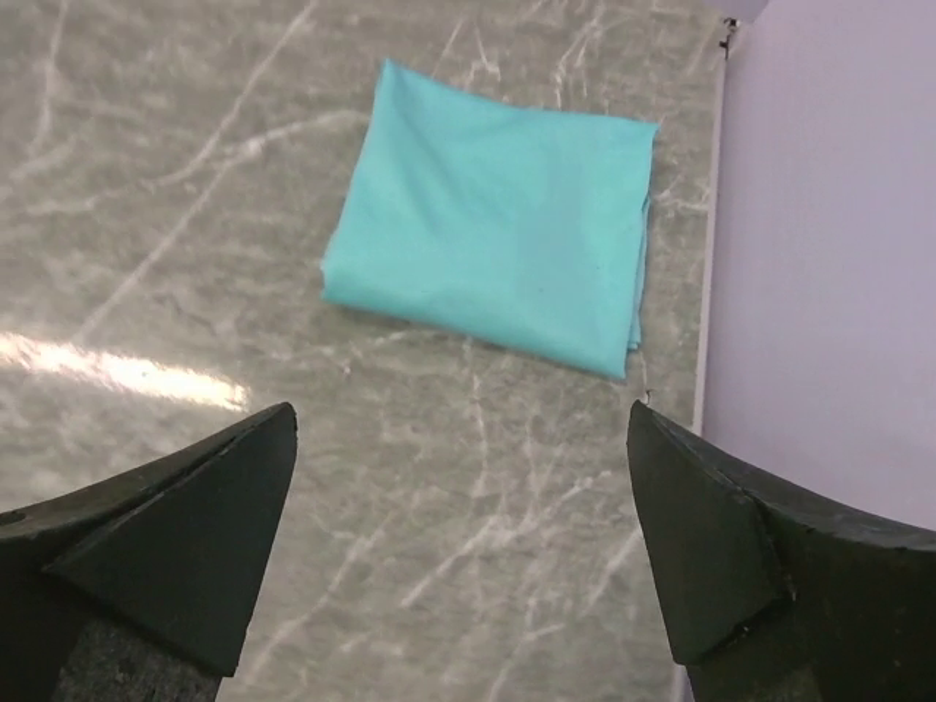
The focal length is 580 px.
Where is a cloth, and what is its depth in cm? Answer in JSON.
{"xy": [492, 225], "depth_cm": 40.2}
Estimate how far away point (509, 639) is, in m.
0.37
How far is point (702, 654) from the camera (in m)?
0.10
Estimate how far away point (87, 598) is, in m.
0.07
